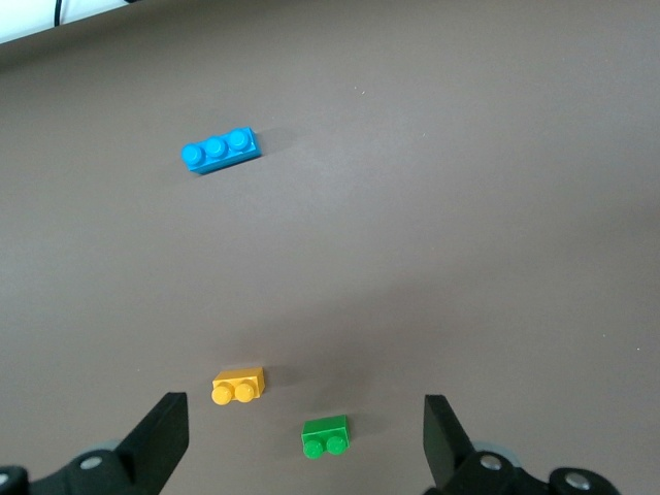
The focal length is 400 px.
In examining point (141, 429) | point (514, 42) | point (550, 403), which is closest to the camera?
point (141, 429)

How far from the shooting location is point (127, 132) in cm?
56.1

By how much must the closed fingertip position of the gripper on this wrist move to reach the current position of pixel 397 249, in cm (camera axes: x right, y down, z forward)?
(10.1, -6.6, 40.1)

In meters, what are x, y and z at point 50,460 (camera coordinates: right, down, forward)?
(-0.430, 0.316, 0.602)

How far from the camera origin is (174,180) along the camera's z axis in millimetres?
565

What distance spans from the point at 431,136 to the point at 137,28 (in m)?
0.43

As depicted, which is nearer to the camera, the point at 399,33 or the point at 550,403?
the point at 399,33

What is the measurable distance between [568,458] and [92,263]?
753 mm

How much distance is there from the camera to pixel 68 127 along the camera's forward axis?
1.845 ft

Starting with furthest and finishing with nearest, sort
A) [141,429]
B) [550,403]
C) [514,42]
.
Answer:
1. [550,403]
2. [514,42]
3. [141,429]

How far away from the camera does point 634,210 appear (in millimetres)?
551

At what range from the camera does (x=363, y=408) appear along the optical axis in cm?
58.4

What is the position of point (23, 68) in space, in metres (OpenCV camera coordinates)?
(-0.434, -0.257, 0.557)

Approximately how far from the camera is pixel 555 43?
0.54 meters

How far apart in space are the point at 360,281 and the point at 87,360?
1.385 ft

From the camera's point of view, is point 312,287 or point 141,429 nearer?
point 141,429

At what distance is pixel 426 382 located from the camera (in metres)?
0.58

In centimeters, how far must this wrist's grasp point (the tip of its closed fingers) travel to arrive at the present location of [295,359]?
42.9

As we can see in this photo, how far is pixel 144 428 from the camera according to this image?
0.12 m

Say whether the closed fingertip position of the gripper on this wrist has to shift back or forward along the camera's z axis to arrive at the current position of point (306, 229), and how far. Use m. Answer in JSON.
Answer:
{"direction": "forward", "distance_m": 0.402}

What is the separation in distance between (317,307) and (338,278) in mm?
52

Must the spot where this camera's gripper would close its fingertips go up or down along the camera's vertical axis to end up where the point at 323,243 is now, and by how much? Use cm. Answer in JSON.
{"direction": "up", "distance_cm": 7.4}

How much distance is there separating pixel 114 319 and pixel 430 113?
0.54 metres

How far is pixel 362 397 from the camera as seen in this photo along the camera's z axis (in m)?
0.58

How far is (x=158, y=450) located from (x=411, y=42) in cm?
56.8

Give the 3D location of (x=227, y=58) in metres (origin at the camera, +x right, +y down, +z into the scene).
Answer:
(-0.146, -0.268, 0.550)

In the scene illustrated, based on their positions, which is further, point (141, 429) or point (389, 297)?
point (389, 297)
